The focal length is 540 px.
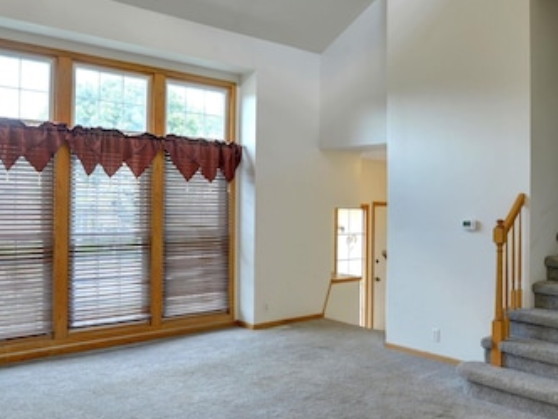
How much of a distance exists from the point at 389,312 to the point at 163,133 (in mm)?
2977

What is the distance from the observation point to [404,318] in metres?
5.23

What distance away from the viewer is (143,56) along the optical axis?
18.3 feet

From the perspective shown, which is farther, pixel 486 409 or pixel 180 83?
pixel 180 83

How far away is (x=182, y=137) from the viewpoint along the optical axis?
583 centimetres

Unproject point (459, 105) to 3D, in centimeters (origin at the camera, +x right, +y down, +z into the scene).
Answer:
(164, -94, 482)

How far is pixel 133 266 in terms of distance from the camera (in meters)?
5.61

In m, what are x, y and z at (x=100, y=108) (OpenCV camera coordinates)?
(-1.77, -1.00, 5.36)

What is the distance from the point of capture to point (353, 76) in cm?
632

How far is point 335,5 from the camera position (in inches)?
233

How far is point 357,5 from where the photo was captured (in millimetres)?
6028

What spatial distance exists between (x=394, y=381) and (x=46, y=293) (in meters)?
3.21

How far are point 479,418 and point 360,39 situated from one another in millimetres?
4272

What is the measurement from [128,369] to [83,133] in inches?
86.2

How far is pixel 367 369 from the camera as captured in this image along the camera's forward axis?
15.4 feet

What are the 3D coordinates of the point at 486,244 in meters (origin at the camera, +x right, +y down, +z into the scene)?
(1.79, 0.30, 4.61)

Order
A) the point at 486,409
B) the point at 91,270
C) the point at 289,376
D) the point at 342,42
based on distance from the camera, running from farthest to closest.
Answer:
1. the point at 342,42
2. the point at 91,270
3. the point at 289,376
4. the point at 486,409

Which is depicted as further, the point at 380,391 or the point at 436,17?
the point at 436,17

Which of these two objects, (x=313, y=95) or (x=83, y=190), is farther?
(x=313, y=95)

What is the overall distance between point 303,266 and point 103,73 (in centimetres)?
316

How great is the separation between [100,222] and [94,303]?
791mm

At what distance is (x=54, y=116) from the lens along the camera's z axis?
5.09 m

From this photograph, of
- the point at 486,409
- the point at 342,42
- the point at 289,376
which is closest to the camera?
the point at 486,409
